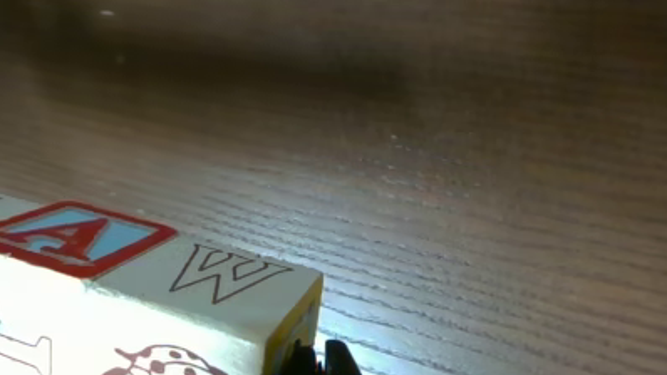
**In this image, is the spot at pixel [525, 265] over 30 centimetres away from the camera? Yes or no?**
no

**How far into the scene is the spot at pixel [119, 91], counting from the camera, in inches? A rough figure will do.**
Approximately 8 inches.

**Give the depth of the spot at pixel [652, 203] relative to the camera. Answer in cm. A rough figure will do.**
17 centimetres from the camera.

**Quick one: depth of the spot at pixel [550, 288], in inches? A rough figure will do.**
Roughly 7 inches from the viewpoint.

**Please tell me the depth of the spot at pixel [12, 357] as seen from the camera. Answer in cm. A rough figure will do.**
Somewhere near 9 centimetres.

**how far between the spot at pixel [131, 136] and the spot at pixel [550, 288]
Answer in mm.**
The distance is about 155 millimetres.

